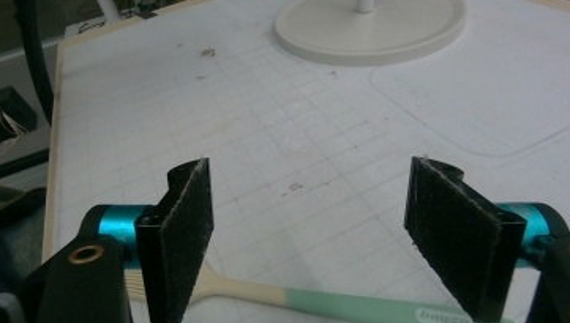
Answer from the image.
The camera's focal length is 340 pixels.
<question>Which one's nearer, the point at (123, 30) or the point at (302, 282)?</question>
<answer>the point at (302, 282)</answer>
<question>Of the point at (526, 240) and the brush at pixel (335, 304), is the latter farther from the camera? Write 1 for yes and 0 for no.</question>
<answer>1</answer>
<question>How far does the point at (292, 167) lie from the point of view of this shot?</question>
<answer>242 millimetres from the camera.</answer>
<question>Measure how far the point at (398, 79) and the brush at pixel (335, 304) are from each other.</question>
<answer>Around 213 millimetres.</answer>
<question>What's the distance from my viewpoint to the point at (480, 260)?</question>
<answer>It's roughly 72 millimetres from the lens.</answer>
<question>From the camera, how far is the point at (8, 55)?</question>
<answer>It's about 2218 millimetres away.</answer>
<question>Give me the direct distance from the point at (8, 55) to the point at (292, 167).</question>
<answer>Close to 2790 millimetres.</answer>
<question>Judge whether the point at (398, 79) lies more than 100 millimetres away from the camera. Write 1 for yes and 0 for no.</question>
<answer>1</answer>
